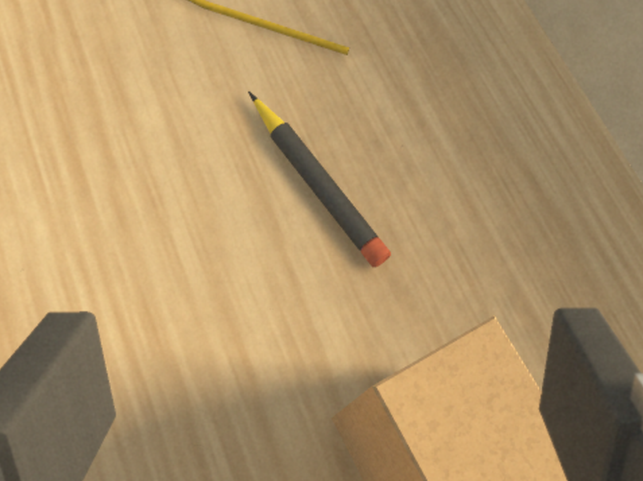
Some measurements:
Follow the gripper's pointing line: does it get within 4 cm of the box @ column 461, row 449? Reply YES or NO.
NO.

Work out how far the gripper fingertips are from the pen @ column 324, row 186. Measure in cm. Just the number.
16.6

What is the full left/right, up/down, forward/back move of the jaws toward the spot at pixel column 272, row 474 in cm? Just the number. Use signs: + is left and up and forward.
[2.9, -11.4, 8.3]

